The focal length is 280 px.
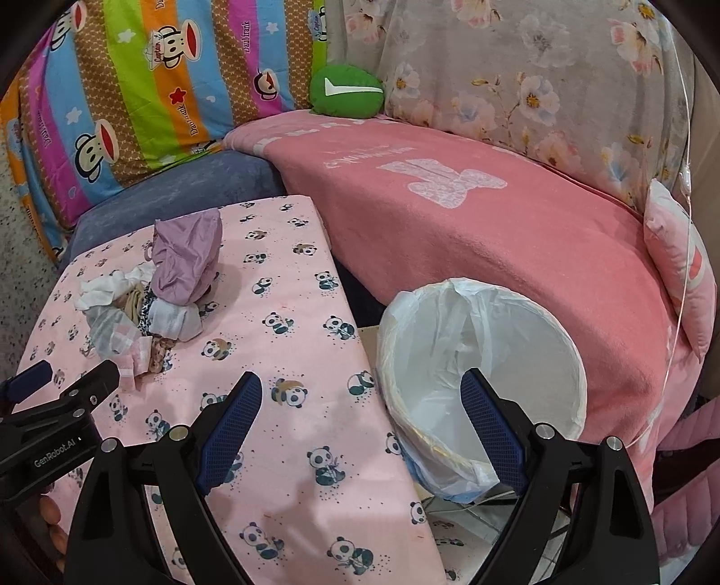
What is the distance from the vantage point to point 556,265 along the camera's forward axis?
1.135ft

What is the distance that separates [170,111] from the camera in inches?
25.32

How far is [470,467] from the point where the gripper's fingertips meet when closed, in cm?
13.9

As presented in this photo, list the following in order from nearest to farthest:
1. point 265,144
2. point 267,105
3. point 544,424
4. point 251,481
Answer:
point 544,424, point 251,481, point 265,144, point 267,105

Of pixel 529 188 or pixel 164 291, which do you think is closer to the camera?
pixel 164 291

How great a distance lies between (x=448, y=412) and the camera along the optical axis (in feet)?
1.51

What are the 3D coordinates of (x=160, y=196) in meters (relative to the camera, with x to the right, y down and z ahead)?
(-0.592, -0.315, 0.622)

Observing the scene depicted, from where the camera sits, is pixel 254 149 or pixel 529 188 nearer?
pixel 529 188

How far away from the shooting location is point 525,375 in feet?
1.15

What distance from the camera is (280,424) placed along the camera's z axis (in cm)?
22.5

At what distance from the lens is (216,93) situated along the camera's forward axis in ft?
2.38

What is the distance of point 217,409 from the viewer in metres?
0.08

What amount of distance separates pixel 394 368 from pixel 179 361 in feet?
0.77

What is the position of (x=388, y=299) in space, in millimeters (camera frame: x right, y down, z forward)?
(54, -8, 562)

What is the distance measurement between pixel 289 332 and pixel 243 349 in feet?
0.18

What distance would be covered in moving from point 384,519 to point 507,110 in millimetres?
1101

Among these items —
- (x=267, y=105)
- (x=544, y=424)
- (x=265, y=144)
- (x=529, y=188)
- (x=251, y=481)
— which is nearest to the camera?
(x=544, y=424)

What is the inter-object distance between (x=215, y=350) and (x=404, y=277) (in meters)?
0.35

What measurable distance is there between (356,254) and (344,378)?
385mm

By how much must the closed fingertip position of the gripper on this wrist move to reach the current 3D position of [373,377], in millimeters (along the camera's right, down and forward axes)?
(10, 37, 141)

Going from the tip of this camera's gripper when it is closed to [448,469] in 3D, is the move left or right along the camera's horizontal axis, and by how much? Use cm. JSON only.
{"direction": "right", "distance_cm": 7.0}

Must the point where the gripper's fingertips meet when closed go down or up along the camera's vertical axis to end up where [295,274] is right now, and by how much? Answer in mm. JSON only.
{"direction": "up", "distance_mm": 74}

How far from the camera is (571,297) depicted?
0.30 metres

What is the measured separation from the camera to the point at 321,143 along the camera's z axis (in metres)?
0.70

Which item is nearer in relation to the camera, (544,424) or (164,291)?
(544,424)

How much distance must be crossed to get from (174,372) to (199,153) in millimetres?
1028

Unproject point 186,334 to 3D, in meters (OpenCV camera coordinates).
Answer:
(-0.196, 0.035, 0.267)
